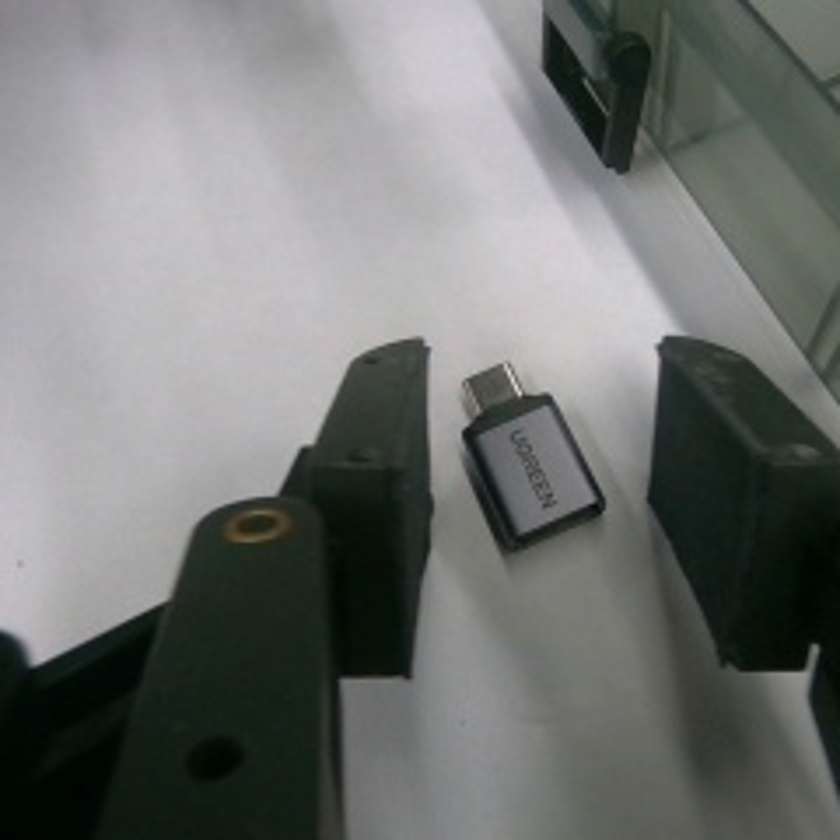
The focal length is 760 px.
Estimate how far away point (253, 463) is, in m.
0.118
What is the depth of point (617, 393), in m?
0.114
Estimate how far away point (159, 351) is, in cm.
12.9
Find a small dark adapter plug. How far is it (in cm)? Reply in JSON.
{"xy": [533, 477], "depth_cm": 10.3}
